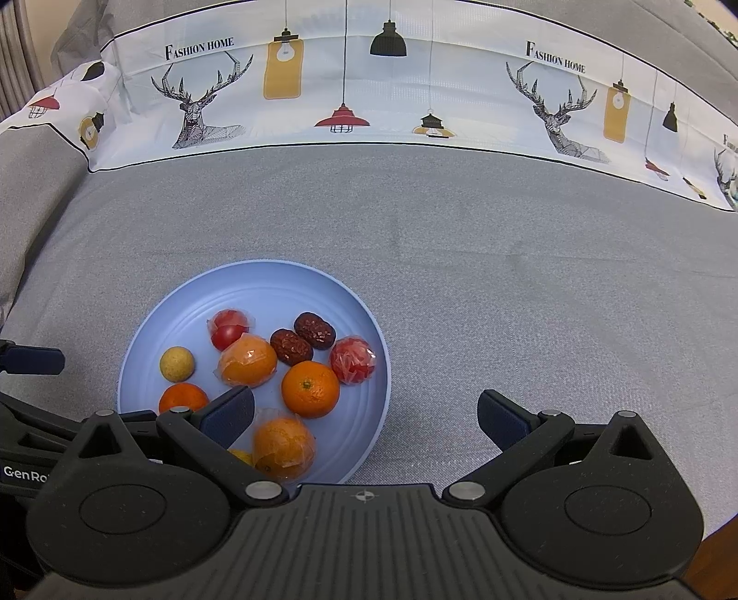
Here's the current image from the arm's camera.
Prompt: From the camera, how far is the spot at 262,420 (centimetres)?
Response: 21.8 cm from the camera.

Prompt: Work out how far the spot at 391,182 is from the camera's viewpoint. [centimetres]
Response: It's roughly 37.8 cm from the lens.

Prompt: What's the camera's distance to the spot at 430,179 (centimetres)?
Response: Close to 38.3 cm.

Prompt: How far does the spot at 394,283 sit from the spot at 430,179 (centimetres)?
Response: Somewhere around 16.6 cm.

